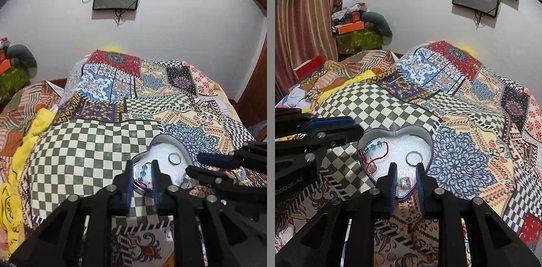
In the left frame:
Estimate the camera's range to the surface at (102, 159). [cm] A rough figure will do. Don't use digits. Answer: nineteen centimetres
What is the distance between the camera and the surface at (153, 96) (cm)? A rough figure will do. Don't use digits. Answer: forty-two centimetres
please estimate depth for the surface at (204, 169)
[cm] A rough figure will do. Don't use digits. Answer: twelve centimetres
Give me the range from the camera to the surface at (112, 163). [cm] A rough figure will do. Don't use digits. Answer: nineteen centimetres
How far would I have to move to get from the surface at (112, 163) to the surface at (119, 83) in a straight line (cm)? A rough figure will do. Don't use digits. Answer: thirty-three centimetres
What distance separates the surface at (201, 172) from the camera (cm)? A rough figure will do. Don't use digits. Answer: twelve centimetres
